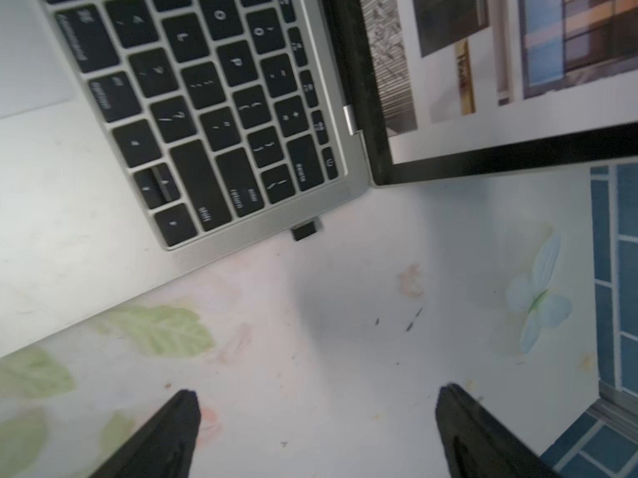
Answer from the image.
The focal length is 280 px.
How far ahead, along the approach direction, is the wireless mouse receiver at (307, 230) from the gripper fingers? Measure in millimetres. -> Close to 94 mm.
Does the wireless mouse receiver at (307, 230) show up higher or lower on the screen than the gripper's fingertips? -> The wireless mouse receiver at (307, 230) is higher in the picture.
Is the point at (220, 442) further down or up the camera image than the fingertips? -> In the camera image, the point at (220, 442) appears further down.
